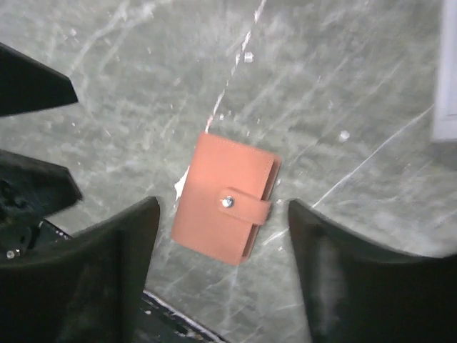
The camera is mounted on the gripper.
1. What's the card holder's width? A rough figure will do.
around 8 centimeters
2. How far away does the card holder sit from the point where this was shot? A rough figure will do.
around 24 centimeters
